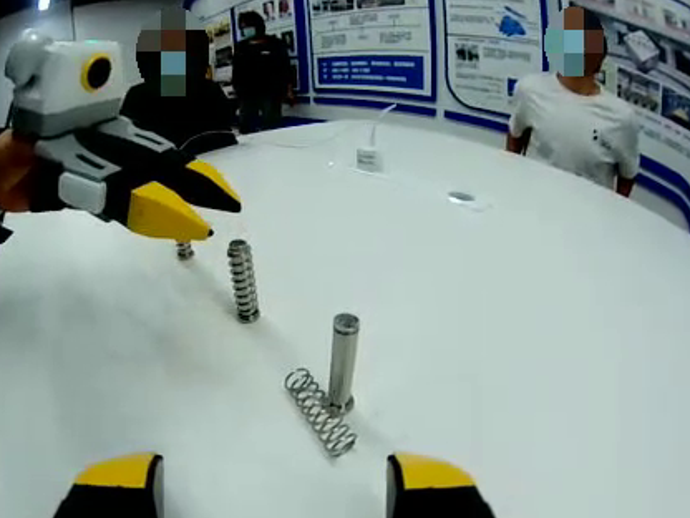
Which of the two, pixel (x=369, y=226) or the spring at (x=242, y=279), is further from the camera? Pixel (x=369, y=226).
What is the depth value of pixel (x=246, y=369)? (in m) 0.192 meters.
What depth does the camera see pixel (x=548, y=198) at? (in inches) 21.8 inches.
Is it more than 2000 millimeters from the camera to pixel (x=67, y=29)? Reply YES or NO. YES.
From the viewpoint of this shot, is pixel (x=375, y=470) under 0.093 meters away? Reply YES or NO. NO.
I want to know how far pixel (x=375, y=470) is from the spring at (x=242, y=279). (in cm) 13.9 centimeters.
